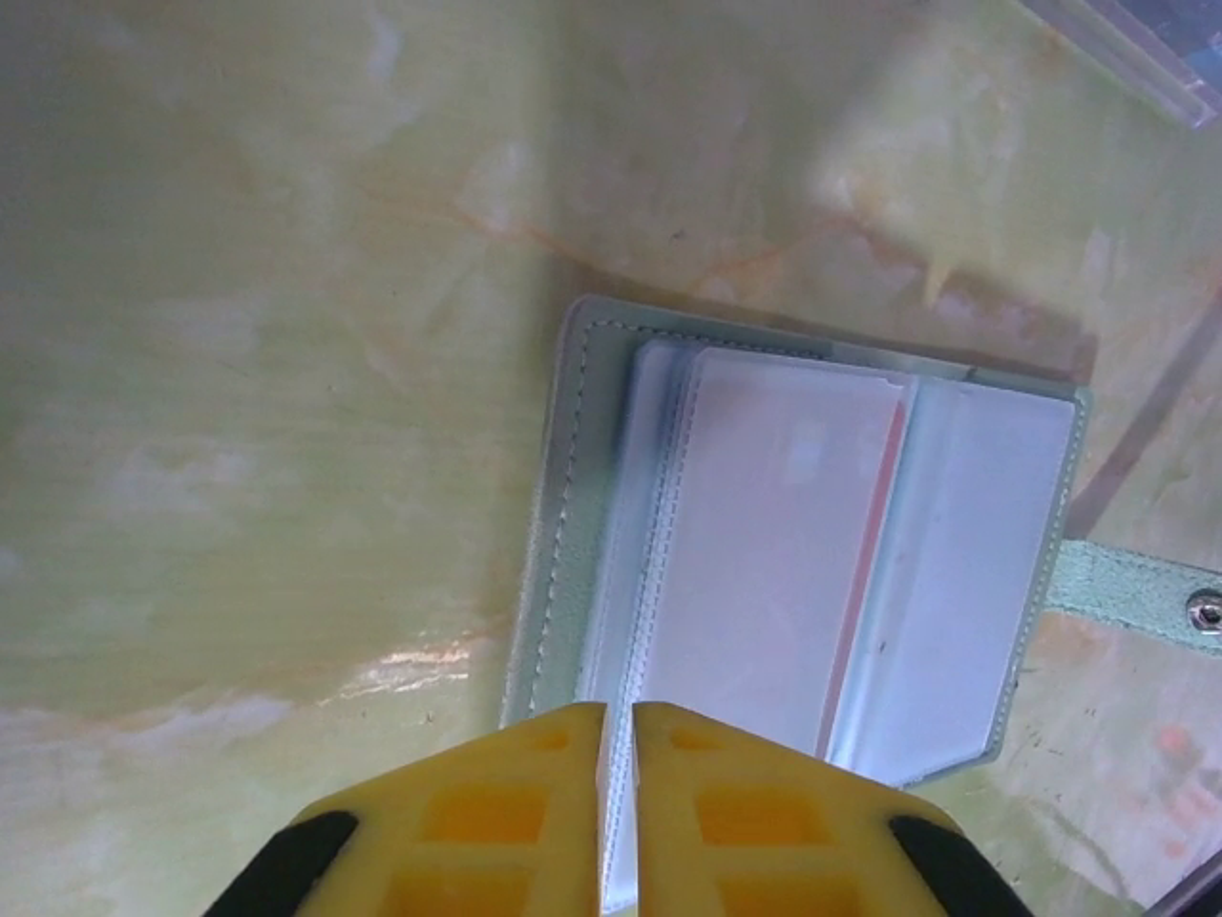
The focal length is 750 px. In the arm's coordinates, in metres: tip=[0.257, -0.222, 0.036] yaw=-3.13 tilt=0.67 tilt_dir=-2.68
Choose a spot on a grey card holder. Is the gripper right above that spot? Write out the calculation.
Grey card holder: pixel (795, 533)
Where the gripper would land: (550, 638)
Gap right in the image ≈ 0.047 m
Gap up in the image ≈ 0.007 m
Image right, in the arm's axes = (cos(yaw), sin(yaw)) = (cos(-3.13), sin(-3.13)) = (-1.000, -0.012)
Image up, in the arm's axes = (-sin(yaw), cos(yaw)) = (0.012, -1.000)
Move = gap right · image right + gap up · image up = 0.047 · (-1.000, -0.012) + 0.007 · (0.012, -1.000) = (-0.047, -0.008) m
Goal = tip + move = (0.257, -0.222) + (-0.047, -0.008) = (0.210, -0.230) m
Distance to move = √((-0.047)² + (-0.008)²) = 0.048 m
Lined up (within 0.02 m)? 0.048 ≥ 0.02, so no
